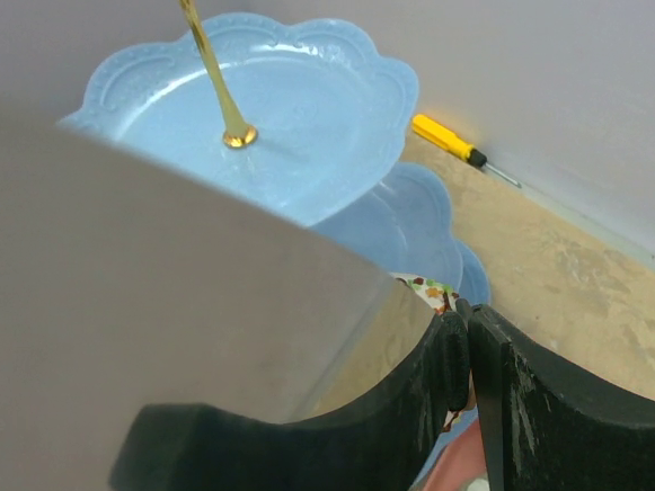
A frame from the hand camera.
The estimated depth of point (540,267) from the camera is 38.5 centimetres.
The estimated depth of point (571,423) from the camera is 5.8 centimetres.
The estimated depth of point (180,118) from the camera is 23.0 centimetres.
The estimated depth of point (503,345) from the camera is 10.0 centimetres.
